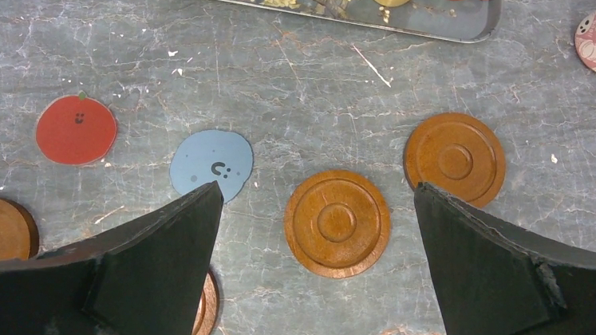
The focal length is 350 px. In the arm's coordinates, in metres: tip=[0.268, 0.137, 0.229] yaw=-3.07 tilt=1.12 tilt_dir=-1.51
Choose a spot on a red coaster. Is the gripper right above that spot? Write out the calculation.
Red coaster: pixel (76, 129)
Where the gripper would land: (314, 213)
Gap right in the image ≈ -0.262 m
Gap up in the image ≈ 0.091 m
Image right, in the arm's axes = (cos(yaw), sin(yaw)) = (cos(-3.07), sin(-3.07)) = (-0.997, -0.072)
Image up, in the arm's axes = (-sin(yaw), cos(yaw)) = (0.072, -0.997)
Move = gap right · image right + gap up · image up = -0.262 · (-0.997, -0.072) + 0.091 · (0.072, -0.997) = (0.268, -0.072) m
New position = tip + move = (0.268, 0.137) + (0.268, -0.072) = (0.536, 0.065) m
Length of the move = √(0.268² + (-0.072)²) = 0.278 m
Lined up (within 0.02 m)? 0.278 ≥ 0.02, so no
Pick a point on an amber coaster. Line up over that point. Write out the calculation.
Amber coaster: pixel (337, 213)
Where the gripper would land: (314, 213)
Gap right in the image ≈ 0.024 m
Gap up in the image ≈ 0.000 m
Image right, in the arm's axes = (cos(yaw), sin(yaw)) = (cos(-3.07), sin(-3.07)) = (-0.997, -0.072)
Image up, in the arm's axes = (-sin(yaw), cos(yaw)) = (0.072, -0.997)
Move = gap right · image right + gap up · image up = 0.024 · (-0.997, -0.072) + 0.000 · (0.072, -0.997) = (-0.024, -0.002) m
New position = tip + move = (0.268, 0.137) + (-0.024, -0.002) = (0.244, 0.135) m
Length of the move = √((-0.024)² + (-0.002)²) = 0.024 m
Already lined up (within 0.02 m)? 0.024 ≥ 0.02, so no
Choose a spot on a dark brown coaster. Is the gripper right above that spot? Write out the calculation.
Dark brown coaster: pixel (10, 229)
Where the gripper would land: (314, 213)
Gap right in the image ≈ -0.307 m
Gap up in the image ≈ -0.016 m
Image right, in the arm's axes = (cos(yaw), sin(yaw)) = (cos(-3.07), sin(-3.07)) = (-0.997, -0.072)
Image up, in the arm's axes = (-sin(yaw), cos(yaw)) = (0.072, -0.997)
Move = gap right · image right + gap up · image up = -0.307 · (-0.997, -0.072) + (-0.016) · (0.072, -0.997) = (0.305, 0.038) m
New position = tip + move = (0.268, 0.137) + (0.305, 0.038) = (0.573, 0.175) m
Length of the move = √(0.305² + 0.038²) = 0.307 m
Lined up (within 0.02 m)? 0.307 ≥ 0.02, so no
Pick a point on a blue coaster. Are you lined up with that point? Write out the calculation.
Blue coaster: pixel (213, 157)
Where the gripper would land: (314, 213)
Gap right in the image ≈ -0.110 m
Gap up in the image ≈ 0.060 m
Image right, in the arm's axes = (cos(yaw), sin(yaw)) = (cos(-3.07), sin(-3.07)) = (-0.997, -0.072)
Image up, in the arm's axes = (-sin(yaw), cos(yaw)) = (0.072, -0.997)
Move = gap right · image right + gap up · image up = -0.110 · (-0.997, -0.072) + 0.060 · (0.072, -0.997) = (0.114, -0.052) m
New position = tip + move = (0.268, 0.137) + (0.114, -0.052) = (0.382, 0.085) m
Length of the move = √(0.114² + (-0.052)²) = 0.125 m
Lined up (within 0.02 m)? 0.125 ≥ 0.02, so no
